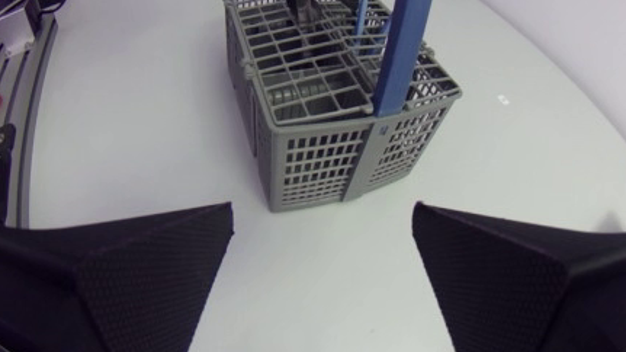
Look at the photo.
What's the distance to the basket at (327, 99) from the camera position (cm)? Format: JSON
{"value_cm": 20.8}
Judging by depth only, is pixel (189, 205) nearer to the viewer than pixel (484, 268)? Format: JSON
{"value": false}
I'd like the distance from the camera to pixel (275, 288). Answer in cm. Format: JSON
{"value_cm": 25.3}
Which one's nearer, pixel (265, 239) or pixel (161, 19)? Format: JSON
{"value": "pixel (265, 239)"}
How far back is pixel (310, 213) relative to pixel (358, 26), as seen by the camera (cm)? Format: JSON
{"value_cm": 4.6}
